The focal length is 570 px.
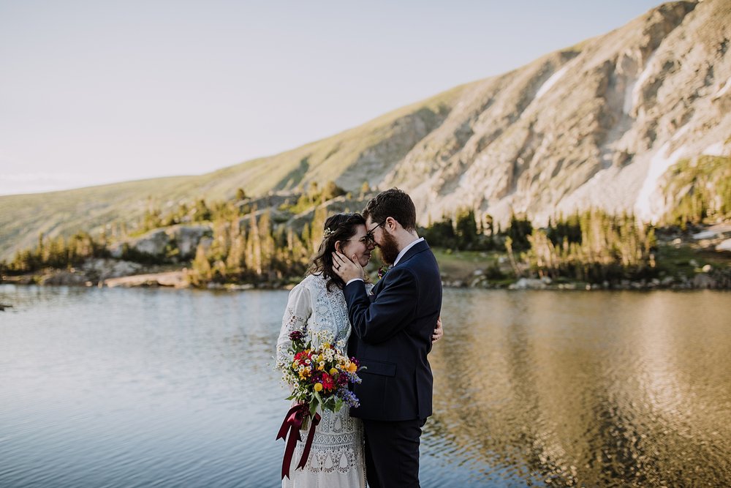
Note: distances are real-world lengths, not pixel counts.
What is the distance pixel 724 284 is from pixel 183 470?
5730cm

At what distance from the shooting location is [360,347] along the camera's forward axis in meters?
4.52

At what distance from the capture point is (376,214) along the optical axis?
4602mm

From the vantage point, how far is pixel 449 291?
50812 millimetres

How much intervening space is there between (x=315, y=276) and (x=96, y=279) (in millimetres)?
77130

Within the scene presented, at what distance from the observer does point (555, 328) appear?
27.7m

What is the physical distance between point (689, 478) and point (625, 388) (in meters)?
6.48

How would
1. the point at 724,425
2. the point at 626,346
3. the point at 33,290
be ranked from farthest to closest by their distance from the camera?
the point at 33,290
the point at 626,346
the point at 724,425

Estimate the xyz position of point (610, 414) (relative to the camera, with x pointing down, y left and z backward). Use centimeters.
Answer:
(393, -564, -1316)

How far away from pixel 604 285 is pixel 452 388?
1821 inches

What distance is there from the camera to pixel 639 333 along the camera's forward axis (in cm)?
2545

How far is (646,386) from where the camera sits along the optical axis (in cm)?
1585

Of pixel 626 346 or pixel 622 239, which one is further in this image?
pixel 622 239

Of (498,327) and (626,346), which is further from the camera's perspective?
(498,327)

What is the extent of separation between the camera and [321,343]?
179 inches

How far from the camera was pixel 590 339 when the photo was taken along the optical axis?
24047 millimetres

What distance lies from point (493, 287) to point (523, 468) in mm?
46461

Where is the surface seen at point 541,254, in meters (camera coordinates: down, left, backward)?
(1.24, -19.91, -64.69)

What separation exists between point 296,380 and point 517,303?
37.5m

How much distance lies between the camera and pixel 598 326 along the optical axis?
27.9 metres

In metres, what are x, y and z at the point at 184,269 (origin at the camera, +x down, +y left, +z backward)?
(3.14, 22.20, -70.06)

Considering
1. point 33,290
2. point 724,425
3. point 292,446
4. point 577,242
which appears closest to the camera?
point 292,446

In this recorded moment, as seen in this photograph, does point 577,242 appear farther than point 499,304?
Yes
